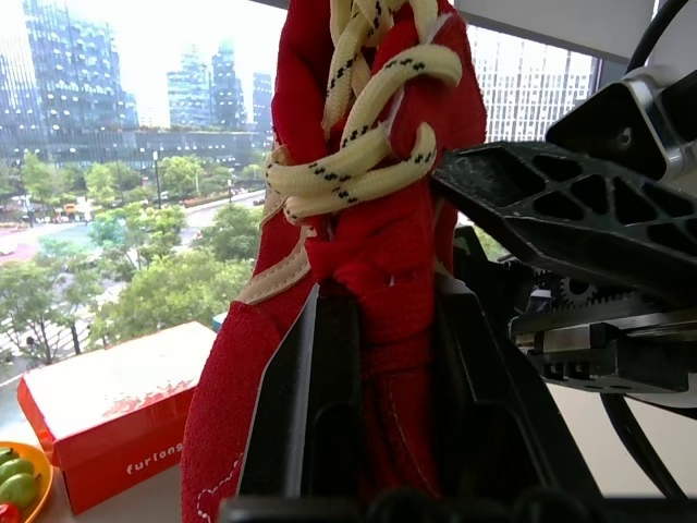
Is the point at (371,351) at less than 30 millimetres from the camera? -> No.
Need depth of the point at (558,332) from the camera. Use millimetres. No need to be exact. -> 118 millimetres.
Point to a red box. It may not be in the frame, in which case answer unknown. -> (104,418)
